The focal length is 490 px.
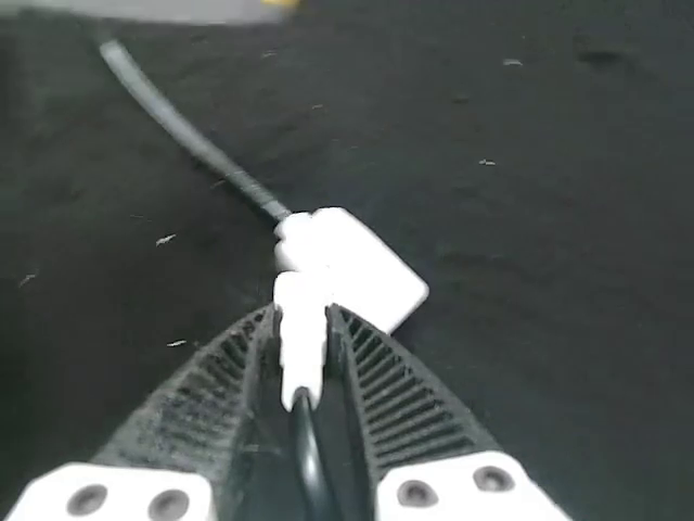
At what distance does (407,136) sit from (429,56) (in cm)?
4.9

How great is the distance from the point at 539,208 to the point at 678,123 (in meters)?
0.100

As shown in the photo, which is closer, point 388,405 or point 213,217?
point 388,405

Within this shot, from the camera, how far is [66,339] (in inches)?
6.68

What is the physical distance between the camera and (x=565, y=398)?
0.611ft

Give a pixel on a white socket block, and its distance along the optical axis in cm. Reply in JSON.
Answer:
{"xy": [352, 270], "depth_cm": 17.4}

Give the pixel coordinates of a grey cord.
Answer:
(179,125)

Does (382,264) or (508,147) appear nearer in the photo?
(382,264)

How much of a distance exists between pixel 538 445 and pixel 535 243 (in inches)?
3.17

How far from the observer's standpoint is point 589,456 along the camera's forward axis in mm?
180

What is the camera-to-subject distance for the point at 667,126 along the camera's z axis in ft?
0.807

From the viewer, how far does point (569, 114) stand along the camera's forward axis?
0.239 meters

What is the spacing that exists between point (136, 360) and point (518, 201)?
167 millimetres

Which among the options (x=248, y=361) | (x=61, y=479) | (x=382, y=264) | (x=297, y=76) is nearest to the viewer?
(x=61, y=479)

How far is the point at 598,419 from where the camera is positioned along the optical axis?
185mm

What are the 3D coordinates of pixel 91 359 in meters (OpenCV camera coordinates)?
(-0.085, 0.036, 0.168)

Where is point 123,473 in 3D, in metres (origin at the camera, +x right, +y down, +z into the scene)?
(-0.033, 0.033, 0.075)

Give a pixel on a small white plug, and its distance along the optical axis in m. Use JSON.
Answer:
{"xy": [300, 341], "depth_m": 0.120}

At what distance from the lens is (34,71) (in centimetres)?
20.7

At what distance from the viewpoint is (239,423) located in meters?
0.088
